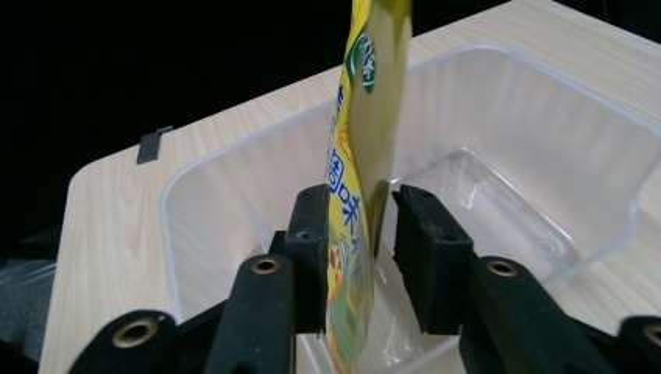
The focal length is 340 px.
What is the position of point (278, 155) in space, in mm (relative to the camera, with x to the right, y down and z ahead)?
(-34, -21, 223)

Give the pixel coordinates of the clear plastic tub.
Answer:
(546, 141)

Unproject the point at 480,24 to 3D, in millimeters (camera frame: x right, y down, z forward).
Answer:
(187, -203, 419)

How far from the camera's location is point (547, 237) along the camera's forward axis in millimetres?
231

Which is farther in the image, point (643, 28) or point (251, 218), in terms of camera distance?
point (643, 28)

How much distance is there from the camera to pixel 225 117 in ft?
1.25

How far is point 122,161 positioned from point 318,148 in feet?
0.82

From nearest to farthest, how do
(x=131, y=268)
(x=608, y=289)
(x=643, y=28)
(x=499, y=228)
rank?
(x=608, y=289)
(x=499, y=228)
(x=131, y=268)
(x=643, y=28)

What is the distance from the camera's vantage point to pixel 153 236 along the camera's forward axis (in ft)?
0.95

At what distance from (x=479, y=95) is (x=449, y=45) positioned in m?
0.18

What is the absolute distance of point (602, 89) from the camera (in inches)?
12.33

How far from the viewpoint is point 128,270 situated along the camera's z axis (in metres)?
0.27

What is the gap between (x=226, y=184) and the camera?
21.9 cm

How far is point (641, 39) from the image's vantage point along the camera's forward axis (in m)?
0.35

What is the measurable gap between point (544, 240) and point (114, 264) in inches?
12.96

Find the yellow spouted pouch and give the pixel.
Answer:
(367, 117)

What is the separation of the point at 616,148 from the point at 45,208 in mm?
1150

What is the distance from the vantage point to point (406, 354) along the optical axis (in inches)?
7.91

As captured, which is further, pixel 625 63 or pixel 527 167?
pixel 625 63
